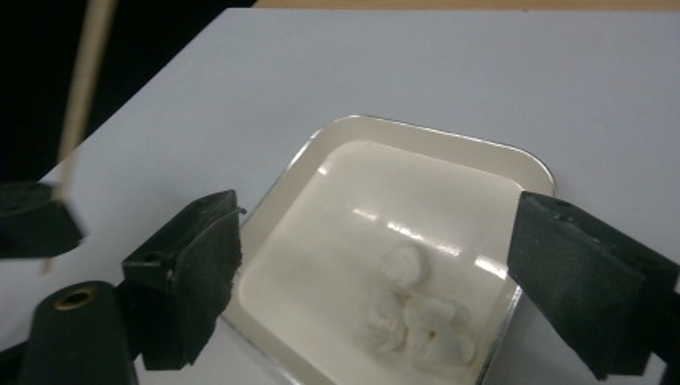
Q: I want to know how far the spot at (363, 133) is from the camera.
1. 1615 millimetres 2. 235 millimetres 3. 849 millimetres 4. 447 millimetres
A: 2.
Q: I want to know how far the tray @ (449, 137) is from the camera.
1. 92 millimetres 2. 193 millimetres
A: 2.
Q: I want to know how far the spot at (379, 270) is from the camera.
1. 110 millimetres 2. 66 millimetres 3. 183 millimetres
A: 3.
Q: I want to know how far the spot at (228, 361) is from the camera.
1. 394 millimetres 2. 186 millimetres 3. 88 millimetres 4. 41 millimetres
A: 2.
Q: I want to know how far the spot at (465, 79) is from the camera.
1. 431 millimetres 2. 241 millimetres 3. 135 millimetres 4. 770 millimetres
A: 2.
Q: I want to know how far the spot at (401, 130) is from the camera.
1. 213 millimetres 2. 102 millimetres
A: 1.
